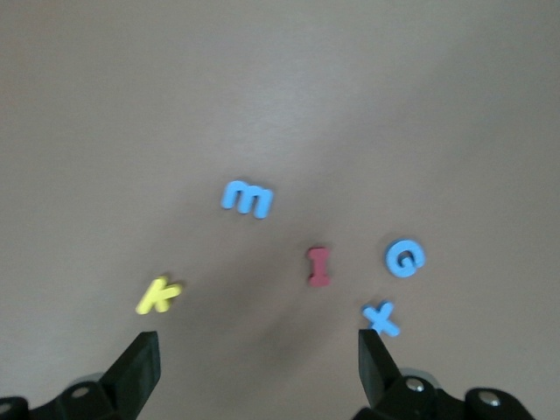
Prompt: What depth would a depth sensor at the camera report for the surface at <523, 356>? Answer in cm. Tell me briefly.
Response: About 31.0 cm from the camera.

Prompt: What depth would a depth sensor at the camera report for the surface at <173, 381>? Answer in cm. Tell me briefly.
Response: Around 28.6 cm.

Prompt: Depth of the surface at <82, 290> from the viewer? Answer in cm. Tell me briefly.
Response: About 27.2 cm.

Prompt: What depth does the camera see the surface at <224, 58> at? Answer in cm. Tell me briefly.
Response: Somewhere near 26.2 cm.

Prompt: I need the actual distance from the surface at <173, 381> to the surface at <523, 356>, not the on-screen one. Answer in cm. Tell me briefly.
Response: Around 31.7 cm.

